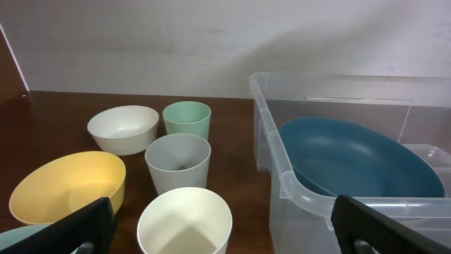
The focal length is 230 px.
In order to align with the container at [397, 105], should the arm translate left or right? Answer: right
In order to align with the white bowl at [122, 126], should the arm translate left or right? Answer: left
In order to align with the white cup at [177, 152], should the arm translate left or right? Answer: left
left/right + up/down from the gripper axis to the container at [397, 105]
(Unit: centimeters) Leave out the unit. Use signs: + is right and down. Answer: 30.0, 6.8
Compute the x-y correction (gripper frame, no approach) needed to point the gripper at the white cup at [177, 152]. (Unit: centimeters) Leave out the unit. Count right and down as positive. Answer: -6.6, 9.6
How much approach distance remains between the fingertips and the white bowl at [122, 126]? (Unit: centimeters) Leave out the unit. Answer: 33.5
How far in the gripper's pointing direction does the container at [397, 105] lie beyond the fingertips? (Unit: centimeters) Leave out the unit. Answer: 30.5
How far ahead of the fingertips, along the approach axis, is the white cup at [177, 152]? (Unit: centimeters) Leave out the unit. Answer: 19.4
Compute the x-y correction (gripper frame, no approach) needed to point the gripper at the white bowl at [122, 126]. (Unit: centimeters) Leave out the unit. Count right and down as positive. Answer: -20.5, 12.5
